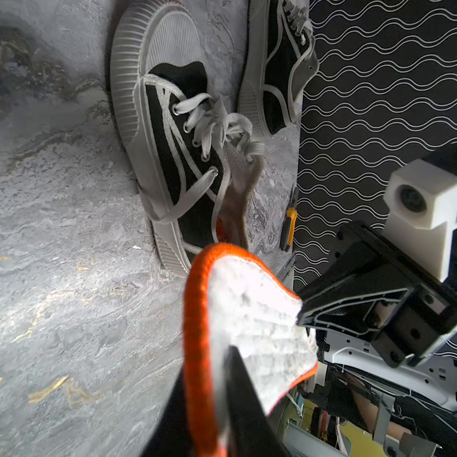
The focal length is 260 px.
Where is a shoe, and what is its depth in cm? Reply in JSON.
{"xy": [283, 64], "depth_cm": 34.0}
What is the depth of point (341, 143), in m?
0.690
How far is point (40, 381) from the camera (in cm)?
18.8
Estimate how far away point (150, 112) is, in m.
0.196
